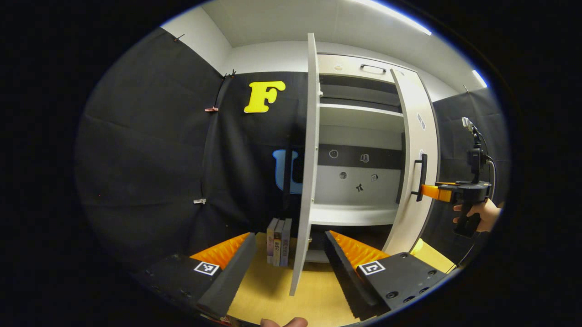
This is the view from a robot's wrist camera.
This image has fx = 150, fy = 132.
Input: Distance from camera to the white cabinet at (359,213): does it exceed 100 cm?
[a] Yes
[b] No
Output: b
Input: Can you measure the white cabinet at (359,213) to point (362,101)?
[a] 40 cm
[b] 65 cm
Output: b
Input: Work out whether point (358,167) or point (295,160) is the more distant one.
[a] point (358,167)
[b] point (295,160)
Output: b
